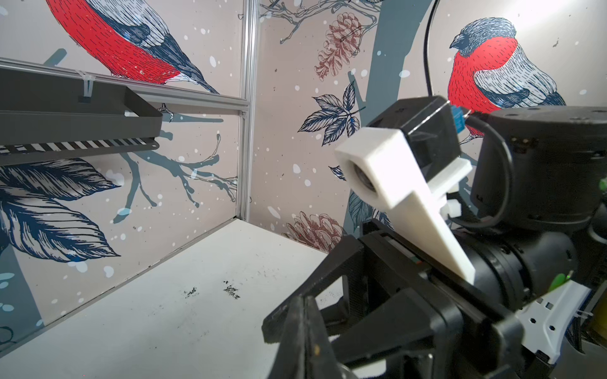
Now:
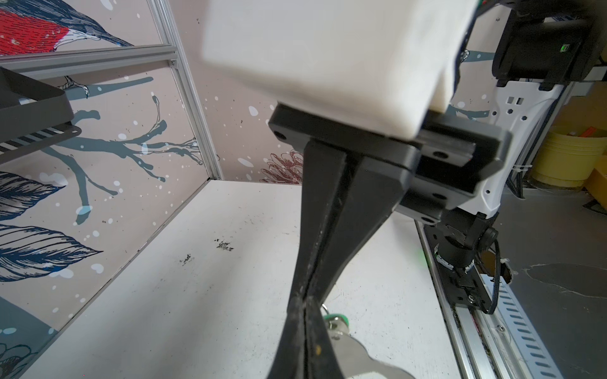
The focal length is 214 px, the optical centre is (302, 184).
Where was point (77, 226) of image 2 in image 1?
[112, 225]
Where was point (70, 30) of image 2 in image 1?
[181, 73]
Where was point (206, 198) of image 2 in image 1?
[228, 235]
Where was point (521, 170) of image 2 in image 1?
[579, 315]
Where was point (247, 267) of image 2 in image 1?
[248, 324]
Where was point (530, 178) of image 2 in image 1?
[591, 330]
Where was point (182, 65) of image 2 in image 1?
[249, 117]
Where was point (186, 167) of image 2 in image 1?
[220, 200]
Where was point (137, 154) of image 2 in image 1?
[186, 177]
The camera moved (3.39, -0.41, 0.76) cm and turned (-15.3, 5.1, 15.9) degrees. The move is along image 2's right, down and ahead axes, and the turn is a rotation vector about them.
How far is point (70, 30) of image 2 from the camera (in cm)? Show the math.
Same point in image 1: (181, 73)
Lens distortion: small, but non-square pixels can throw off triangulation
Depth ≈ 44.0 cm
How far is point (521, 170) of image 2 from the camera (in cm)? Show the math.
Same point in image 1: (579, 315)
Lens distortion: small, but non-square pixels can throw off triangulation
Depth ≈ 61.1 cm
